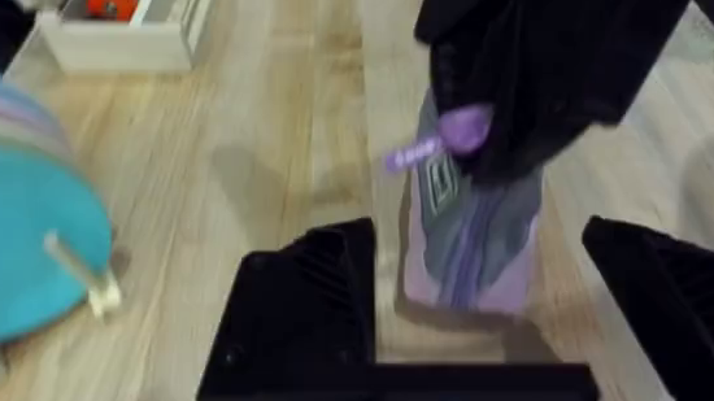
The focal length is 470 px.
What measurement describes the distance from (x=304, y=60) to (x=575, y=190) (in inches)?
10.35

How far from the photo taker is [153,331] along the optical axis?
0.940 feet

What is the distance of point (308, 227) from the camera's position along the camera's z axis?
1.094 ft

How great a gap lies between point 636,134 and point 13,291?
454 mm

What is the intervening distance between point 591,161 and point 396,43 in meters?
0.212

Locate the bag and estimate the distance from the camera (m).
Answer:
(466, 239), 0.227 m

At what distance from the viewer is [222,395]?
3.66 inches

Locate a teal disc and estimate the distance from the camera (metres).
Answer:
(14, 205), 0.238 metres

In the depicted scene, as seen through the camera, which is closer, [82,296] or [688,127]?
[82,296]

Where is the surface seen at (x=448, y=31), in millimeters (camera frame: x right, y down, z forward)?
(37, -68, 189)

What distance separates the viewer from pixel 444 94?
20.0 centimetres

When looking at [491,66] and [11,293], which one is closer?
[491,66]

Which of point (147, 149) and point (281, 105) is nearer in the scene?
point (147, 149)

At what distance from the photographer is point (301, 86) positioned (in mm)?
421

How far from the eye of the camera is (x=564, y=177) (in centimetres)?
36.3

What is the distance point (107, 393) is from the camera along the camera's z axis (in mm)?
266

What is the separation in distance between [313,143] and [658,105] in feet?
1.020

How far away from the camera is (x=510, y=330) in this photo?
288mm

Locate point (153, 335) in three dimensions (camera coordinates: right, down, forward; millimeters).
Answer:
(-120, 80, 285)
